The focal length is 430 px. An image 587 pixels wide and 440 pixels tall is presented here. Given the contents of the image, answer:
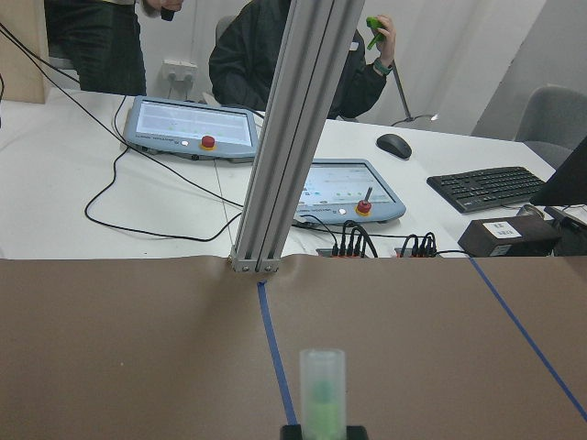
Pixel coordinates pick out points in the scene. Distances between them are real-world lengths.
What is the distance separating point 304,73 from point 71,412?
0.40 m

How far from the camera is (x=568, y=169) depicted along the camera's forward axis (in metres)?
0.85

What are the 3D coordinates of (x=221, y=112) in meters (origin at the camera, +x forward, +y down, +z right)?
(1.098, -0.283, -0.186)

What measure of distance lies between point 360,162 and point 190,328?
2.300 ft

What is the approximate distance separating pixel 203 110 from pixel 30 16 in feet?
1.32

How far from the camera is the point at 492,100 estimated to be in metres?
2.13

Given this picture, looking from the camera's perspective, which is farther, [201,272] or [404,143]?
[404,143]

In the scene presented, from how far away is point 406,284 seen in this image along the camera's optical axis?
0.66 meters

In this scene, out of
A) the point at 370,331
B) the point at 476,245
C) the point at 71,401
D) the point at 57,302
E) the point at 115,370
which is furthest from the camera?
the point at 476,245

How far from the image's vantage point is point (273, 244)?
0.57 metres

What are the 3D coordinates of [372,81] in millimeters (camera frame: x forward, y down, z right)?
(1563, -517, 291)

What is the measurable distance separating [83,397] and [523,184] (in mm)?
1254

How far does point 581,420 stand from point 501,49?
6.485 feet

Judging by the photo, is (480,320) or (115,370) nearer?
(115,370)

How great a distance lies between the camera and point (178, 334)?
0.49 meters

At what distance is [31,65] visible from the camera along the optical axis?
919 mm

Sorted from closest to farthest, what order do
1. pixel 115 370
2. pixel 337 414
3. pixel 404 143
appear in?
1. pixel 337 414
2. pixel 115 370
3. pixel 404 143

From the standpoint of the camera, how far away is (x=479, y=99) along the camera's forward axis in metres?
2.20

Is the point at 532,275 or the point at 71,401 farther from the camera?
the point at 532,275

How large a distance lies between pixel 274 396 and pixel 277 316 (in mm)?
108

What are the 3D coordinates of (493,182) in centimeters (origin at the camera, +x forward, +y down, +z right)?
(122.0, -11.2, 57.4)

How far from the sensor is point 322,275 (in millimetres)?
626

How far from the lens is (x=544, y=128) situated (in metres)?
1.95
